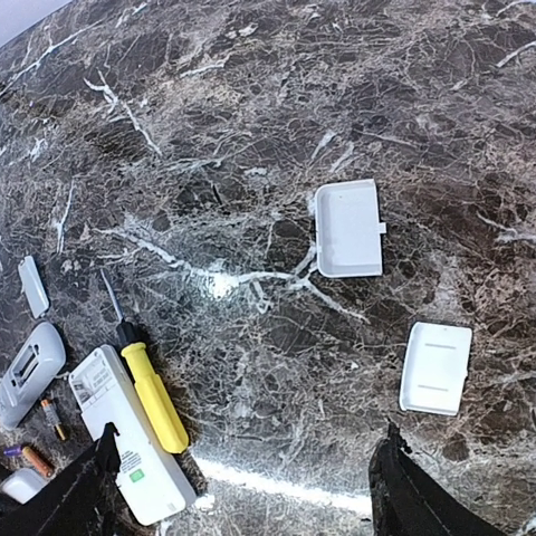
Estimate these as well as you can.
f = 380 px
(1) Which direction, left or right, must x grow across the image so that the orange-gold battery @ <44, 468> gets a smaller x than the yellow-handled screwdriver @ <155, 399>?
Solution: Right.
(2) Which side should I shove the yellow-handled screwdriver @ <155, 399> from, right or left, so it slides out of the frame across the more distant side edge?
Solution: Left.
